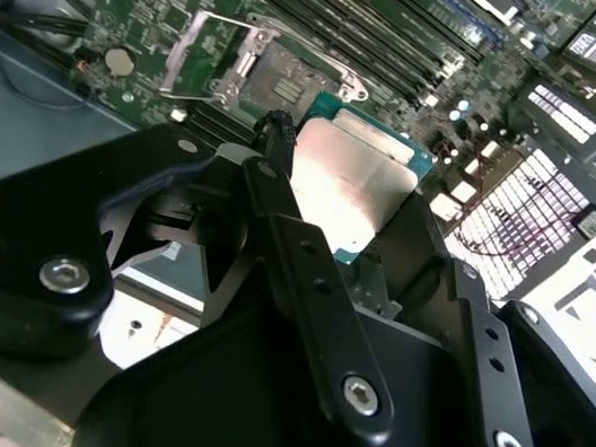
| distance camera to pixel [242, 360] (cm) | 7 |
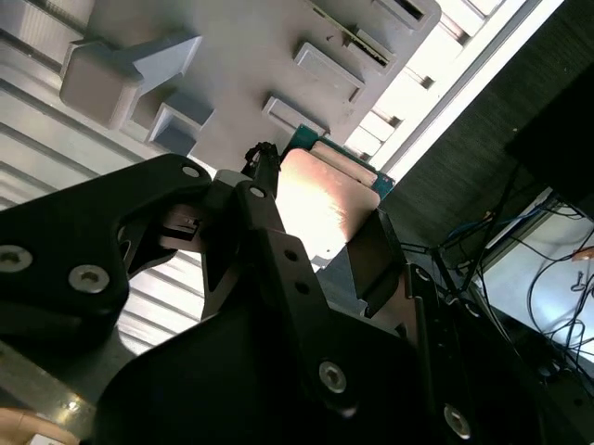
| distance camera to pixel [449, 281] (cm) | 113 |
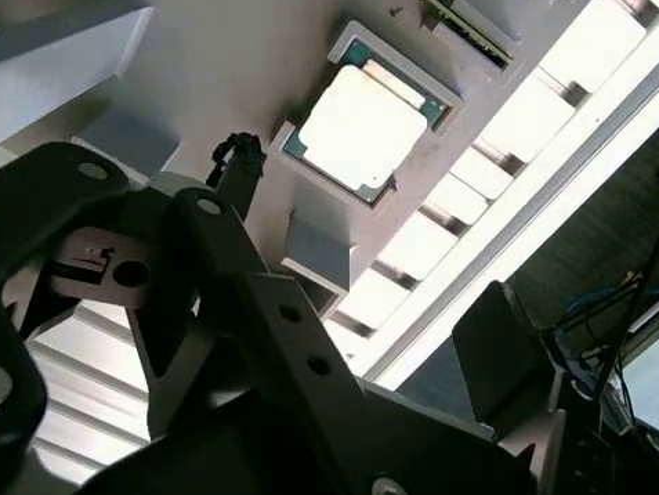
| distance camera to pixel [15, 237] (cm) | 8 |
